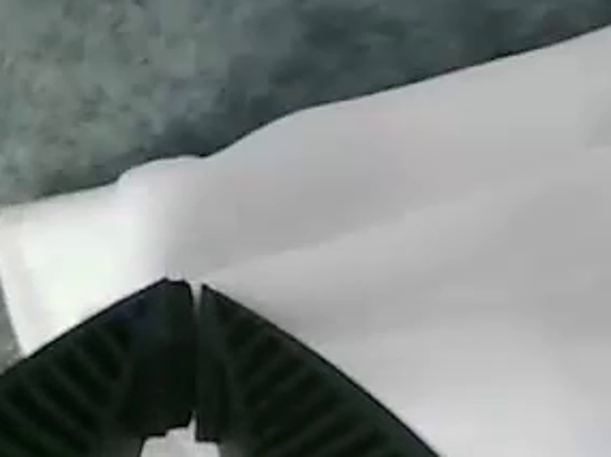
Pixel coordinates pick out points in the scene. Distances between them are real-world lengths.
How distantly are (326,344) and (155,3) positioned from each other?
5.4 cm

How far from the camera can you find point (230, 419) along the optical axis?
112 millimetres

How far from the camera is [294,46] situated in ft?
0.442

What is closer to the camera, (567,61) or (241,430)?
(241,430)

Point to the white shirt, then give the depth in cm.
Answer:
(577, 284), 14.3 cm

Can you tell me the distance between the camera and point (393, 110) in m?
0.135

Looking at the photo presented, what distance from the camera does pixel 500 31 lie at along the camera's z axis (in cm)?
13.4

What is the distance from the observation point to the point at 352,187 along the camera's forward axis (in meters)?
0.133

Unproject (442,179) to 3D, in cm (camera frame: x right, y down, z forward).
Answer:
(1.9, -0.7, 13.7)

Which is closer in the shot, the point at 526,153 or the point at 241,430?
the point at 241,430

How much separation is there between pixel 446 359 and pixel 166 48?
6.2 centimetres

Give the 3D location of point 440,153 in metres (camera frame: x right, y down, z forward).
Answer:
(0.019, -0.011, 0.136)

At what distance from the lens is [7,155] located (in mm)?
139

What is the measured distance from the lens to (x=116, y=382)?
4.36 inches

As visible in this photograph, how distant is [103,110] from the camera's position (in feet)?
0.450

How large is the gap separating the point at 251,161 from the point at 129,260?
0.022 metres

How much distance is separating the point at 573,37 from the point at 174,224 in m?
0.061
